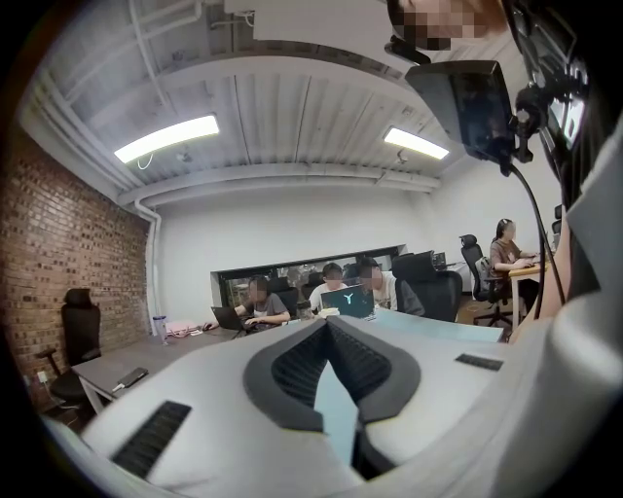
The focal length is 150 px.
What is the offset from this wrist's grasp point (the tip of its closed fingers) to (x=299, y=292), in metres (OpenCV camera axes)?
(-0.215, 0.520, 1.629)

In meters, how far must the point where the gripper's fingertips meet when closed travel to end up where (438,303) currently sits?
0.846

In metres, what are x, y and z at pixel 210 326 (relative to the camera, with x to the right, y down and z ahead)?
(-0.934, 0.718, 1.040)

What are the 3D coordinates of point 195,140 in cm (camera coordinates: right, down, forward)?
(-145.6, -126.6, 123.6)

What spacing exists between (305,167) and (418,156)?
2.162m

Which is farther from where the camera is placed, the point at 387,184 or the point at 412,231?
the point at 412,231

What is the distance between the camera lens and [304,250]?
2.193 m

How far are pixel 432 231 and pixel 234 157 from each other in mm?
3745

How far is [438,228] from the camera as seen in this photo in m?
2.451

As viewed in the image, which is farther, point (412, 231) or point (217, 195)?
point (412, 231)

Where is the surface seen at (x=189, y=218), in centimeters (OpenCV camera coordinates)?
(-195.1, -41.9, 182.8)

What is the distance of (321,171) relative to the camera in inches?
68.74

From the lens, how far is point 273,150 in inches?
70.44

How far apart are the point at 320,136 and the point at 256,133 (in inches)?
32.62

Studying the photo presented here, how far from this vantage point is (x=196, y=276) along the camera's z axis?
1.705 m

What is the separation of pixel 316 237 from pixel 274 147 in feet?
4.761

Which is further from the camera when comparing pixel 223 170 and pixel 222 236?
pixel 222 236

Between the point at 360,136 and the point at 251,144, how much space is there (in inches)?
58.92

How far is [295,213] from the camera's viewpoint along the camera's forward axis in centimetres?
225.8

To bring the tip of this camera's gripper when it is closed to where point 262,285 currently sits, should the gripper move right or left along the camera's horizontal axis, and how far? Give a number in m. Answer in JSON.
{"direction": "left", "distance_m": 0.553}

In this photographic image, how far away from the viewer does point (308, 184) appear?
193.1 centimetres

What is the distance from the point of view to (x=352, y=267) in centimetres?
241.0

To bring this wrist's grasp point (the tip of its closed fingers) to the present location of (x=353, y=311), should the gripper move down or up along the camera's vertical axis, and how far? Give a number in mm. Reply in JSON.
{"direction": "down", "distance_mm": 367}

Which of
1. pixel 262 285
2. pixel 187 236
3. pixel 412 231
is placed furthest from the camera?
pixel 412 231

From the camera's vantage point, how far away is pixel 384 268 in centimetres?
254.2

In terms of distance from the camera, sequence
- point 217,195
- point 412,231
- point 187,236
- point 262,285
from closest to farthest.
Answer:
1. point 262,285
2. point 187,236
3. point 217,195
4. point 412,231

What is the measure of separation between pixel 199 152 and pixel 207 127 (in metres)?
0.984
